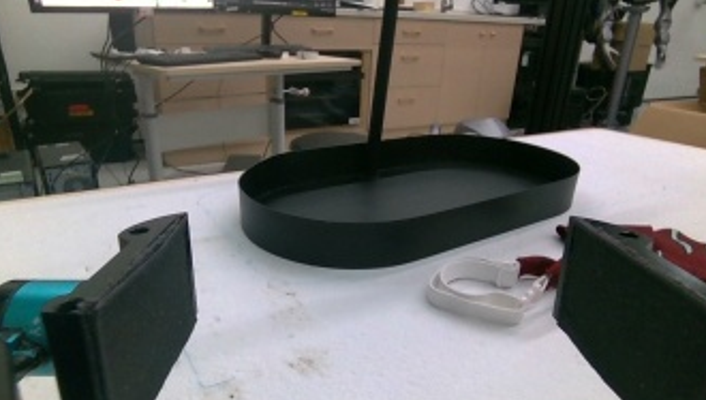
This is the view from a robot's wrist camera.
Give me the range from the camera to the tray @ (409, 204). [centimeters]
Around 37cm
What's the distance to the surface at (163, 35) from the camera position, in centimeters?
Around 233cm
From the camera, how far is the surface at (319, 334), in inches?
Around 8in
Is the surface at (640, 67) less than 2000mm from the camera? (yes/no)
No
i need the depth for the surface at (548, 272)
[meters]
Around 0.24m
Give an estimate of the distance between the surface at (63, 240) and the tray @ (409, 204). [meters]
Around 0.24m
